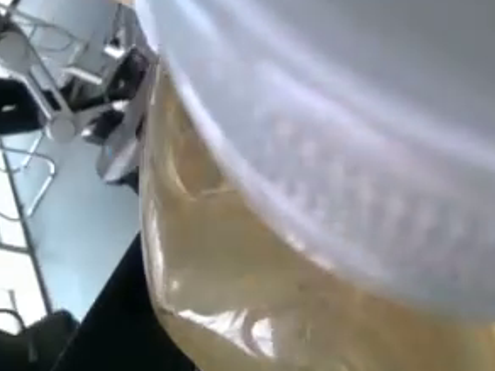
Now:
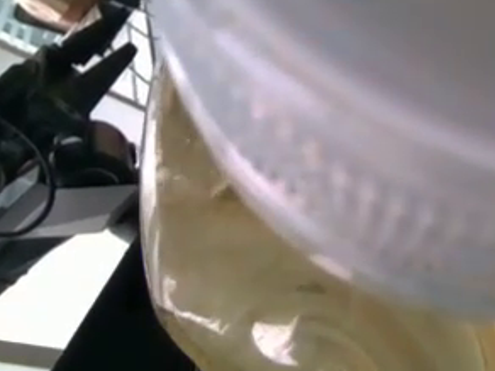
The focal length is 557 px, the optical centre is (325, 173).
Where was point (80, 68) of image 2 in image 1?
out of view
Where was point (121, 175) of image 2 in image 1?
out of view
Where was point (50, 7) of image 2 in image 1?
out of view
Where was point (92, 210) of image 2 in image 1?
out of view
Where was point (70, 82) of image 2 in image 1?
out of view
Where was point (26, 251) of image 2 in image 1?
out of view
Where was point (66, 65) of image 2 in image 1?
out of view
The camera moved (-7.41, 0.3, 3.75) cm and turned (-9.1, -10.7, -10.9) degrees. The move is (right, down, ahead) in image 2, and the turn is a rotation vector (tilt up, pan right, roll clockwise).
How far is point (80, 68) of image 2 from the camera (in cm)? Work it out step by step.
Same point in image 1: out of view, so can't triangulate
Estimated depth ≈ 52.3 cm
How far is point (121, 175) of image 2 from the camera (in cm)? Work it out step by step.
Same point in image 1: out of view, so can't triangulate
Estimated depth ≈ 52.2 cm
